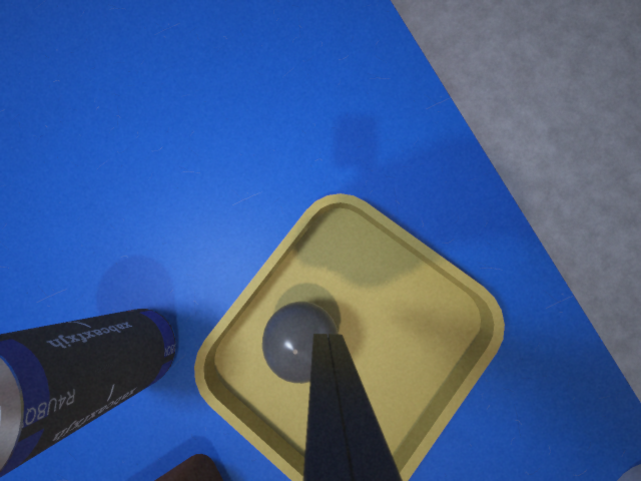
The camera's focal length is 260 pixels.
The spot at pixel x=616, y=224 lies at roughly eighty-eight centimetres from the camera.
Compared with the can @ x=75, y=376, the tray @ x=383, y=320 is farther from the lens by eight centimetres.
The spot at pixel x=440, y=140 is at a depth of twenty-four centimetres.
As the crow flies, the tray @ x=383, y=320 to the spot at pixel x=616, y=224 is one hundred sixteen centimetres.
From the lens, the spot at pixel x=378, y=62 is about twenty-five centimetres away.
The depth of the ball @ x=294, y=339 is seventeen centimetres.
